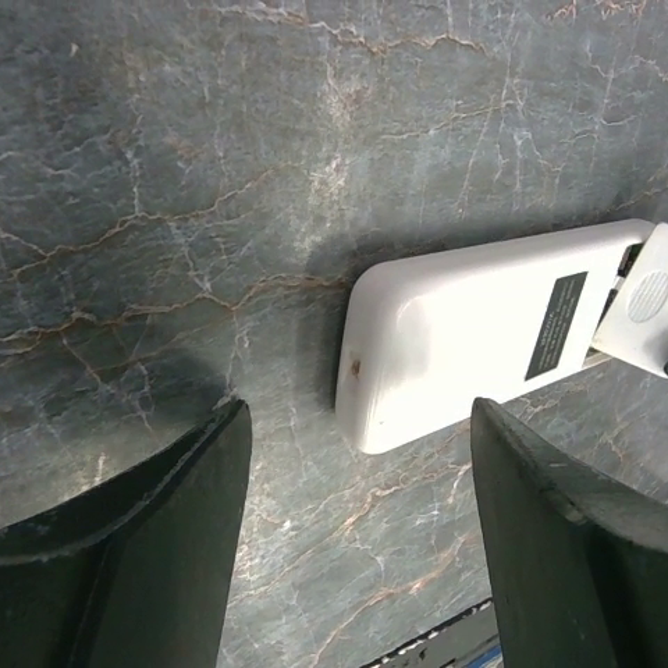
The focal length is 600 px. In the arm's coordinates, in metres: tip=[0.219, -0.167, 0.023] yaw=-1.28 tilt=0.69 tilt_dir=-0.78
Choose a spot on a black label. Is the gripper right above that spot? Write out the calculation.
Black label: at (567, 288)
Going straight down, the gripper lands at: (337, 393)
Offset right in the image ≈ 0.077 m
Offset up in the image ≈ 0.009 m
Image right, in the arm's axes = (cos(yaw), sin(yaw)) = (cos(-1.28), sin(-1.28)) = (0.287, -0.958)
Image up, in the arm's axes = (-sin(yaw), cos(yaw)) = (0.958, 0.287)
Move = offset right × image right + offset up × image up = 0.077 × (0.287, -0.958) + 0.009 × (0.958, 0.287) = (0.031, -0.071) m
Goal = tip + move = (0.219, -0.167) + (0.031, -0.071) = (0.250, -0.238) m
Distance to move = √(0.031² + (-0.071)²) = 0.077 m
Lined up (within 0.02 m)? 0.077 ≥ 0.02, so no
